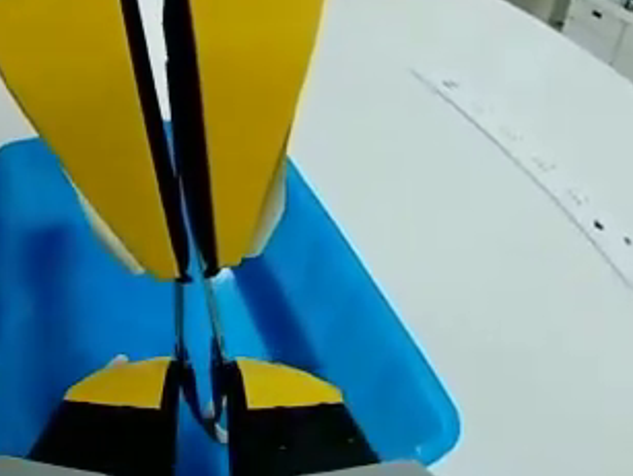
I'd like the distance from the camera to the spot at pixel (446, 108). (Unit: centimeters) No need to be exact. 36 cm from the camera.
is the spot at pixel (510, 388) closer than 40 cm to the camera yep
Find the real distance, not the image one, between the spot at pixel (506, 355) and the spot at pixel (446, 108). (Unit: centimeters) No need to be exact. 24 cm
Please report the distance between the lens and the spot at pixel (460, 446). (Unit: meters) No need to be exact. I'd say 0.16 m.
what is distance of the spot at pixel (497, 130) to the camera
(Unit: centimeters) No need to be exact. 35 cm.
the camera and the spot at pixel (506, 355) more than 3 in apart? yep
